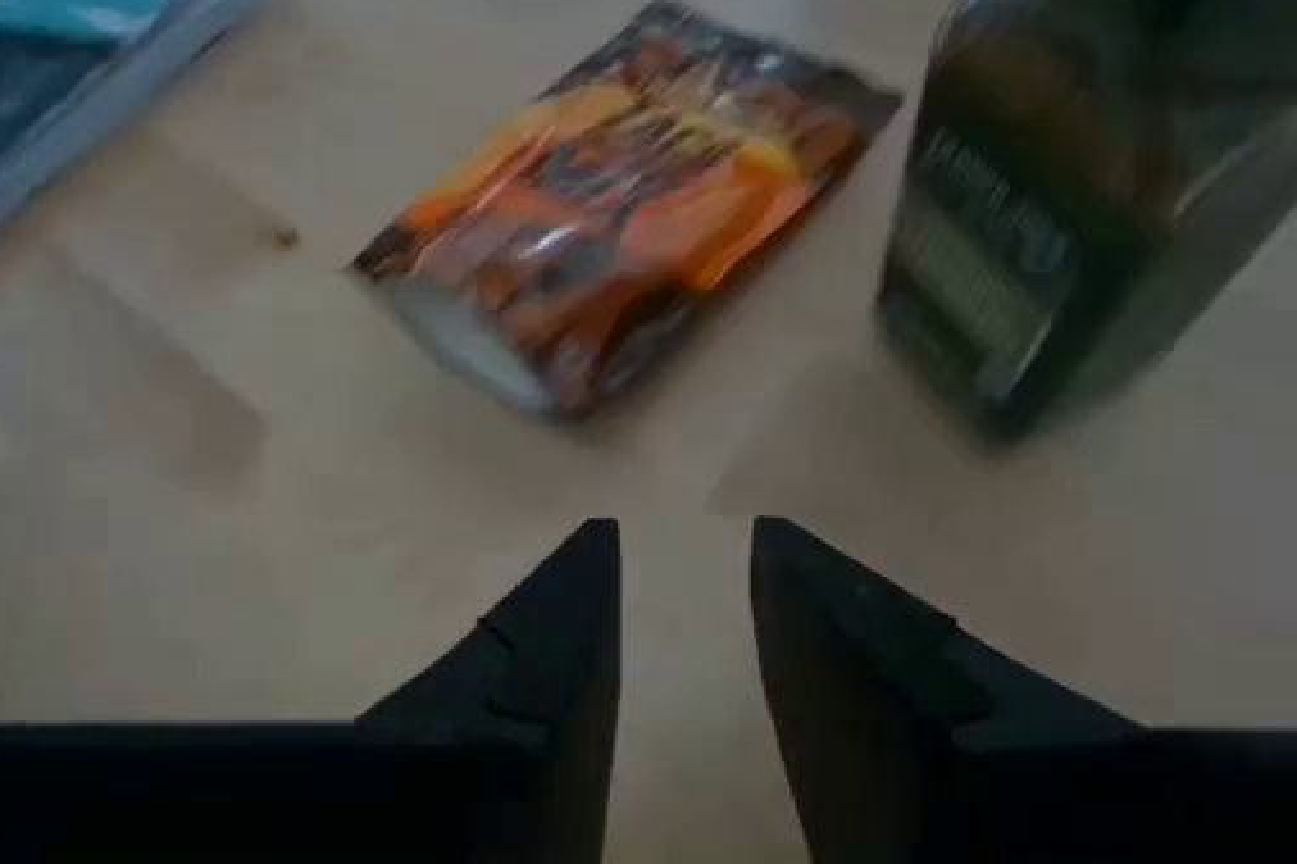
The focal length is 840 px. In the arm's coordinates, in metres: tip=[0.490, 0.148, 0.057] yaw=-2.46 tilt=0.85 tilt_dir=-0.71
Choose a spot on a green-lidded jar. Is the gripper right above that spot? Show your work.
Green-lidded jar: at (1159, 83)
Spot straight below the gripper: (722, 637)
Gap right in the image ≈ 0.058 m
Gap up in the image ≈ 0.042 m
Image right, in the arm's axes = (cos(yaw), sin(yaw)) = (cos(-2.46), sin(-2.46)) = (-0.777, -0.630)
Image up, in the arm's axes = (-sin(yaw), cos(yaw)) = (0.630, -0.777)
Move = gap right · image right + gap up · image up = 0.058 · (-0.777, -0.630) + 0.042 · (0.630, -0.777) = (-0.019, -0.069) m
Goal = tip + move = (0.490, 0.148) + (-0.019, -0.069) = (0.471, 0.079) m
Length of the move = √((-0.019)² + (-0.069)²) = 0.072 m
Lined up (within 0.02 m)? 0.072 ≥ 0.02, so no
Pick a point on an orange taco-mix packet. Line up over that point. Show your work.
Orange taco-mix packet: at (562, 252)
Spot straight below the gripper: (722, 637)
Gap right in the image ≈ -0.026 m
Gap up in the image ≈ 0.075 m
Image right, in the arm's axes = (cos(yaw), sin(yaw)) = (cos(-2.46), sin(-2.46)) = (-0.777, -0.630)
Image up, in the arm's axes = (-sin(yaw), cos(yaw)) = (0.630, -0.777)
Move = gap right · image right + gap up · image up = -0.026 · (-0.777, -0.630) + 0.075 · (0.630, -0.777) = (0.067, -0.042) m
Goal = tip + move = (0.490, 0.148) + (0.067, -0.042) = (0.557, 0.106) m
Length of the move = √(0.067² + (-0.042)²) = 0.079 m
Lined up before the move (within 0.02 m)? 0.079 ≥ 0.02, so no
